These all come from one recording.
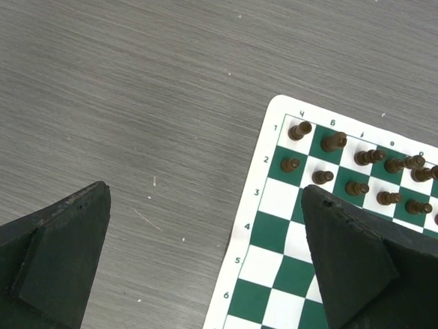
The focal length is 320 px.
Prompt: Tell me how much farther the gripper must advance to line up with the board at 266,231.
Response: 7.1cm.

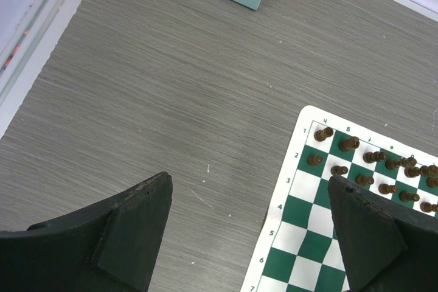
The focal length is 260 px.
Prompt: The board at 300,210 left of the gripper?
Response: No.

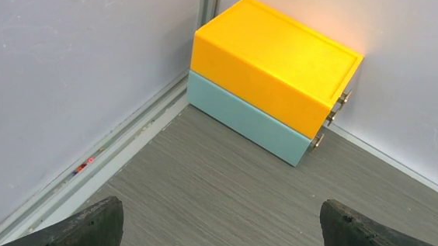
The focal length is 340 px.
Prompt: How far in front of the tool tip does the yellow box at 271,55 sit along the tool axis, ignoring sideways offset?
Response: 36.9cm.

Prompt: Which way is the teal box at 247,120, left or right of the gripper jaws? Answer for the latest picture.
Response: Right.

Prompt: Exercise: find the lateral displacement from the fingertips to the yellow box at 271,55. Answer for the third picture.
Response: Right: 7.1cm.

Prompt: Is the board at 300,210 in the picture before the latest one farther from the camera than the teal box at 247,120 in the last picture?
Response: No.

